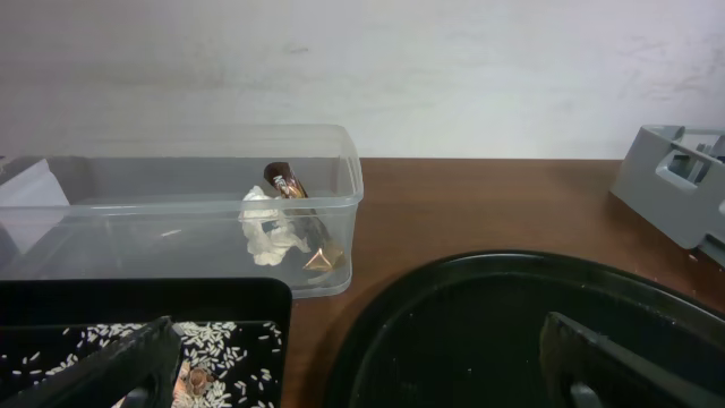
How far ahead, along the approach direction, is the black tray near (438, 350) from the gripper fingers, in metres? 0.138m
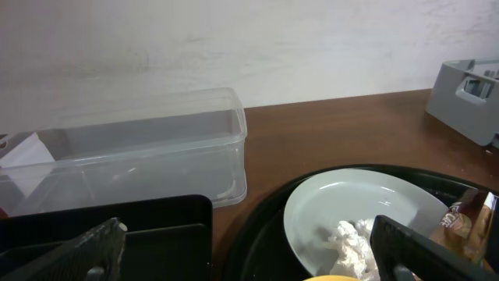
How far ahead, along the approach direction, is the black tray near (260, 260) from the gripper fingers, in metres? 0.112m
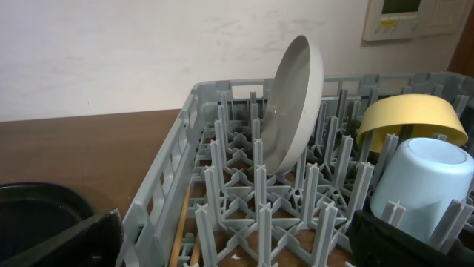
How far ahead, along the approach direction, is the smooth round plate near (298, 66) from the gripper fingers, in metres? 0.272m
